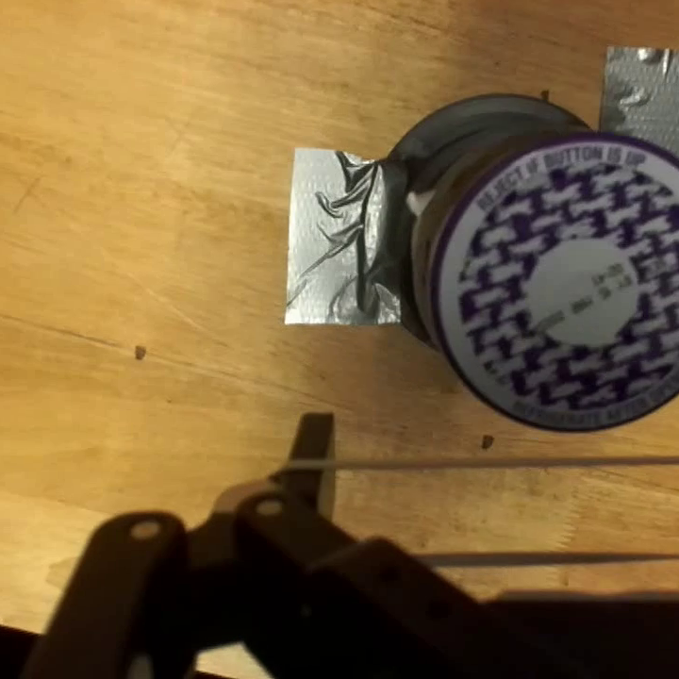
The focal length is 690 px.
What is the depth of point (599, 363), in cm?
14.9
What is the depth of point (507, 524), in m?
0.307
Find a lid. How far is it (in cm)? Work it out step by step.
Location: (582, 265)
Edges: (507, 159), (661, 405)
Apparent span = sqrt((661 - 507)**2 + (405 - 159)**2) = 290 px
True span ~ 6.3 cm
Distance from the camera = focal length * true span / apparent span = 690 * 6.3 / 290 = 15.0 cm
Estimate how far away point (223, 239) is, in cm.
27.4
